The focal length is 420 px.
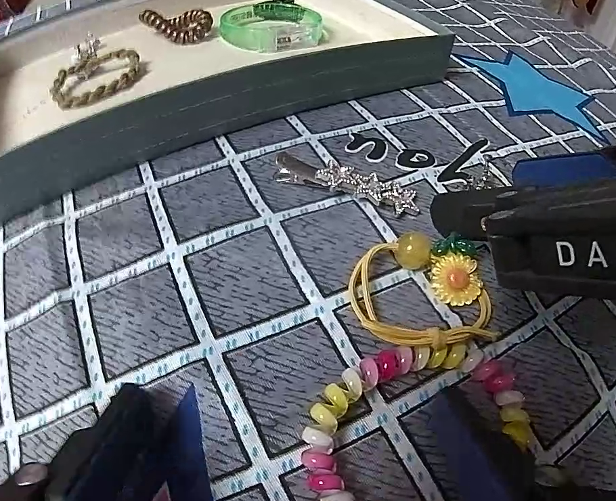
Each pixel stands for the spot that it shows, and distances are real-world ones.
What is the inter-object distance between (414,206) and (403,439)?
0.316 ft

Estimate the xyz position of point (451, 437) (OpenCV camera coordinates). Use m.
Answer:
(0.038, 0.048, 0.096)

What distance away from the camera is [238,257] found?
152 millimetres

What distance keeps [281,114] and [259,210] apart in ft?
0.227

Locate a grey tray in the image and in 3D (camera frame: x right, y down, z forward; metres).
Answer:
(164, 119), at (-0.064, -0.060, 0.175)

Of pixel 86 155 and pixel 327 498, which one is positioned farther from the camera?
pixel 86 155

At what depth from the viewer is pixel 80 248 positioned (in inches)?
5.95

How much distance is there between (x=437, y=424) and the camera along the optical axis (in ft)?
0.351

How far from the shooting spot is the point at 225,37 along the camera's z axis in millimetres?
263

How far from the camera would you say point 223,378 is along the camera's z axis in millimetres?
122

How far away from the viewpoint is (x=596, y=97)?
0.950 ft

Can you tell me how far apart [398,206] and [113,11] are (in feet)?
0.974

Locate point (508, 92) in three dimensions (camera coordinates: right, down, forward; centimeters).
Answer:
(14.4, -11.5, 26.1)

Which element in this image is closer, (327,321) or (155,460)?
(155,460)

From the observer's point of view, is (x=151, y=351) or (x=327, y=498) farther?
(x=151, y=351)

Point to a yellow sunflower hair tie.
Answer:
(414, 288)

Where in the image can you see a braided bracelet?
(96, 78)

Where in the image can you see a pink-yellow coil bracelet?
[394,451]

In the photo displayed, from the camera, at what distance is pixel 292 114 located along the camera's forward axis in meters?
0.214

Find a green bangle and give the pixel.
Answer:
[272,28]

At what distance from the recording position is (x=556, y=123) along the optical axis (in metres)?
0.242

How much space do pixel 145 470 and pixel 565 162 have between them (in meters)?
0.200

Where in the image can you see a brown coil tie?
(177,24)
